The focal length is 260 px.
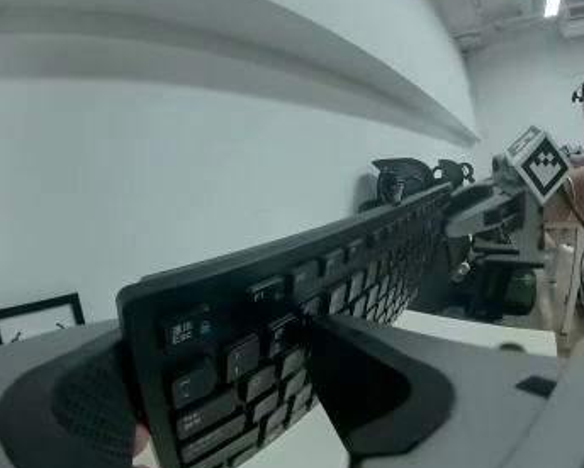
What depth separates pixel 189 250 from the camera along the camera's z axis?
1.610ft

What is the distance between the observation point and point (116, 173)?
1.224ft

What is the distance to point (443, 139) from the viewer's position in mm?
2098

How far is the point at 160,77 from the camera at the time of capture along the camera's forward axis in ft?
1.335

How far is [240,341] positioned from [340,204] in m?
0.808

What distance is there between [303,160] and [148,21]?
0.533m

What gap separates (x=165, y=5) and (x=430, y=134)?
1938 millimetres

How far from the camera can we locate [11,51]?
0.194m

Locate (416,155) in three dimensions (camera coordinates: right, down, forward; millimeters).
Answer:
(770, -451, 1489)

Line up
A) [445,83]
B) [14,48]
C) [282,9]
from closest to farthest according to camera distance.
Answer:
1. [14,48]
2. [282,9]
3. [445,83]

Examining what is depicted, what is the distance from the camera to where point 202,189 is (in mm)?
504

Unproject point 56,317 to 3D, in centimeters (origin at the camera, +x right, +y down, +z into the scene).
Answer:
(-36.8, 15.6, 30.6)

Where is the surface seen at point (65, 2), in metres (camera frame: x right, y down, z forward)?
(-0.369, -0.391, 0.214)

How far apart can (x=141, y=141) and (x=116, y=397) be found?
45.8cm

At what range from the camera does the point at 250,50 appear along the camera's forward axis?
0.563 metres

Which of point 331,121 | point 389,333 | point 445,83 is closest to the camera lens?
point 389,333

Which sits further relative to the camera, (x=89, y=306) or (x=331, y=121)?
(x=331, y=121)

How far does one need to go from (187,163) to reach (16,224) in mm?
335

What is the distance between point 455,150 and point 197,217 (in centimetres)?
289.2

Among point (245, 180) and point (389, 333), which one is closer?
point (389, 333)

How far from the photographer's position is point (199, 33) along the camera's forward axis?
0.443 metres

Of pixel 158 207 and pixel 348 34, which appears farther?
pixel 348 34

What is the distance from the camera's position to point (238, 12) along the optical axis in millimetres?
413
